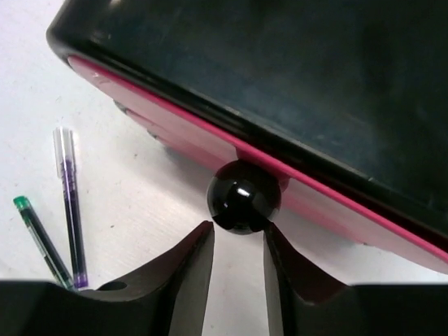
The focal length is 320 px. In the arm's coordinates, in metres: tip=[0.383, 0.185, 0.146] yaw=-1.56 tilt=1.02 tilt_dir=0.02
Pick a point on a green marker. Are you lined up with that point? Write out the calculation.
Green marker: at (22, 203)
Where the gripper would land if lowered straight down: (238, 229)
Offset right in the image ≈ -0.197 m
Offset up in the image ≈ 0.023 m
Image right, in the arm's axes = (cos(yaw), sin(yaw)) = (cos(-1.56), sin(-1.56)) = (0.011, -1.000)
Image up, in the arm's axes = (-sin(yaw), cos(yaw)) = (1.000, 0.011)
Move = offset right * image right + offset up * image up = -0.197 * (0.011, -1.000) + 0.023 * (1.000, 0.011) = (0.021, 0.197) m
New position = tip + move = (0.383, 0.185) + (0.021, 0.197) = (0.404, 0.382) m
Length of the move = sqrt(0.021^2 + 0.197^2) = 0.198 m
Lined up (within 0.02 m)? 0.198 >= 0.02, so no
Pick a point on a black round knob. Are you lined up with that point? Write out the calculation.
Black round knob: at (245, 194)
Where the gripper would land if lowered straight down: (238, 229)
Offset right in the image ≈ 0.004 m
Offset up in the image ≈ 0.013 m
Image right, in the arm's axes = (cos(yaw), sin(yaw)) = (cos(-1.56), sin(-1.56)) = (0.011, -1.000)
Image up, in the arm's axes = (-sin(yaw), cos(yaw)) = (1.000, 0.011)
Move = offset right * image right + offset up * image up = 0.004 * (0.011, -1.000) + 0.013 * (1.000, 0.011) = (0.013, -0.004) m
New position = tip + move = (0.383, 0.185) + (0.013, -0.004) = (0.396, 0.181) m
Length of the move = sqrt(0.013^2 + (-0.004)^2) = 0.014 m
Lined up (within 0.02 m)? 0.014 < 0.02, so yes
